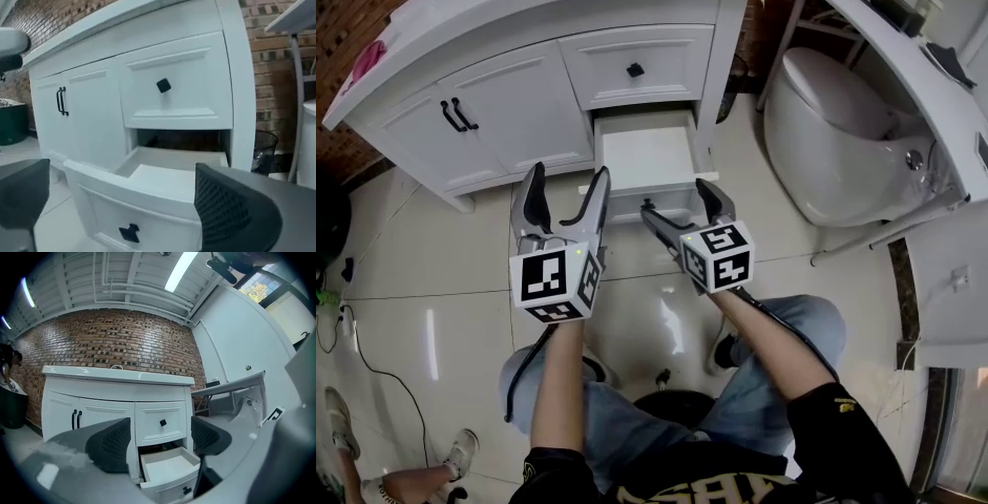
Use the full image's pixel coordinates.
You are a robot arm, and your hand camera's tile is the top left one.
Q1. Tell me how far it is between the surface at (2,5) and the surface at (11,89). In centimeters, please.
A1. 216 centimeters or so.

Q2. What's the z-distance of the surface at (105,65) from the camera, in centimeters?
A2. Its depth is about 37 centimeters.

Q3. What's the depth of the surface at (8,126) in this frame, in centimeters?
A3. Estimated at 138 centimeters.

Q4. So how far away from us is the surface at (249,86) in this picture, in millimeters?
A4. Somewhere near 283 millimeters.

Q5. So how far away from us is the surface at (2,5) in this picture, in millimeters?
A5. Maybe 1136 millimeters.

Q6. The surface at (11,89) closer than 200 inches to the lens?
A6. yes

